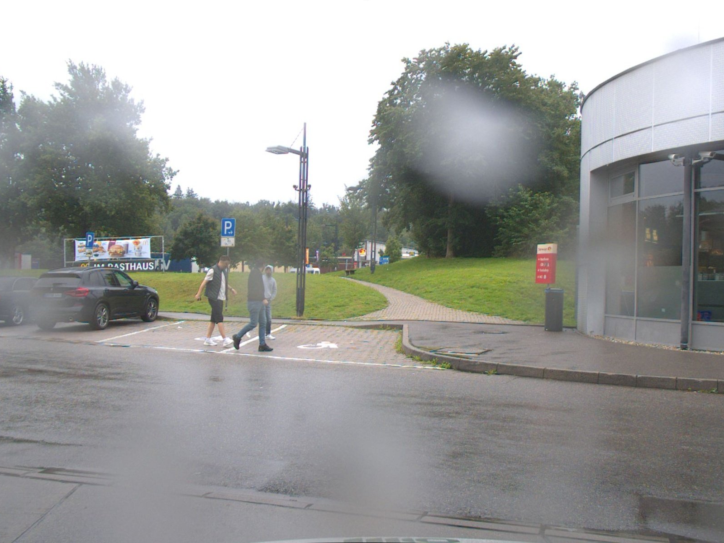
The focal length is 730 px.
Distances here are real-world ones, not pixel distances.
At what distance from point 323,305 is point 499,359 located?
13791 mm

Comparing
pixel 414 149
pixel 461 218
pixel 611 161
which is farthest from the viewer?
pixel 461 218

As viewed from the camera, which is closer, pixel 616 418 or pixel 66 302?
pixel 616 418

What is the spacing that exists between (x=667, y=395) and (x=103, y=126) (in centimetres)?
4722

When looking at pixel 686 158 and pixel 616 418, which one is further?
pixel 686 158

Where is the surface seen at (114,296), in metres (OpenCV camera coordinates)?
(-7.03, 0.68, 20.75)

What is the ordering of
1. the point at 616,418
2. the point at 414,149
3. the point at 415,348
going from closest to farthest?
1. the point at 616,418
2. the point at 415,348
3. the point at 414,149

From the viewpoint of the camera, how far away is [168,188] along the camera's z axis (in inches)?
2153

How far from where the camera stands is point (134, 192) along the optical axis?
5206cm

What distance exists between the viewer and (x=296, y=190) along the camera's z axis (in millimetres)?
23278

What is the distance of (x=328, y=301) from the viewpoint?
2555cm

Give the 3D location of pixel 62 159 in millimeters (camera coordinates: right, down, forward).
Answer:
(-20117, -7181, 49058)

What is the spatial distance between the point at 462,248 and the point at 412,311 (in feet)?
91.2

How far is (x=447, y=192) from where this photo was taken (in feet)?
152

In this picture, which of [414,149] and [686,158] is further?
[414,149]

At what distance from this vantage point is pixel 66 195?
51.8 m

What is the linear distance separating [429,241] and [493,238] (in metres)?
6.64

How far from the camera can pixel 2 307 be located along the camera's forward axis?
2094cm

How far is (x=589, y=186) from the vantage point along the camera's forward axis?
17049 millimetres

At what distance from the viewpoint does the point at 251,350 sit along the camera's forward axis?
49.4 ft

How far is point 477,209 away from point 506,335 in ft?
105

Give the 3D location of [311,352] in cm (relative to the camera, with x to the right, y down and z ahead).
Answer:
(-101, 153, 1451)

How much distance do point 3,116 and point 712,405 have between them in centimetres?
5424
